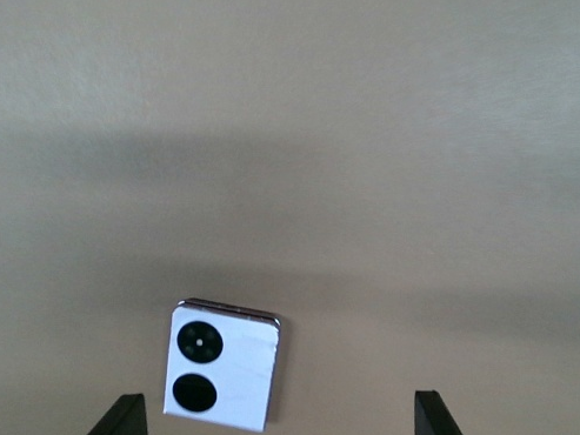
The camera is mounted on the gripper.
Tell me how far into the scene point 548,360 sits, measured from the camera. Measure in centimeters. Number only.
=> 28.8
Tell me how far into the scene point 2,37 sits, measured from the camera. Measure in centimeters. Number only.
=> 30.0
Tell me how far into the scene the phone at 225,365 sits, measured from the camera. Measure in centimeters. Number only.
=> 30.3
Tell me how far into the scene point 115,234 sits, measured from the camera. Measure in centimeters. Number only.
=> 31.5
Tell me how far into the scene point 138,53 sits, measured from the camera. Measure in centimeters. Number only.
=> 28.9
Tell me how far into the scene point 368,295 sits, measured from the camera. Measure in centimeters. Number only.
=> 29.8
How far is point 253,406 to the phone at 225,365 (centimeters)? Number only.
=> 3.6
